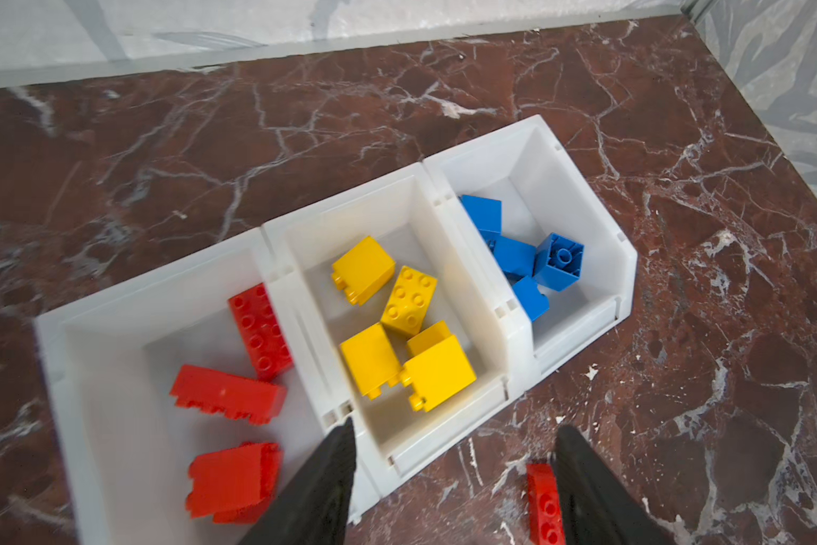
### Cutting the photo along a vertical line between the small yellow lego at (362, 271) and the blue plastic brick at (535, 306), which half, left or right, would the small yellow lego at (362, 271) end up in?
Left

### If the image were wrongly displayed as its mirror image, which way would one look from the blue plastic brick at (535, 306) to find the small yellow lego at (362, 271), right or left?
Right

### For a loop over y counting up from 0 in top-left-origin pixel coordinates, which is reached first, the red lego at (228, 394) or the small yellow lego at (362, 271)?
The small yellow lego

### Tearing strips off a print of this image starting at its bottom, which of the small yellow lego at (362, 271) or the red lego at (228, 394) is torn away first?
The red lego

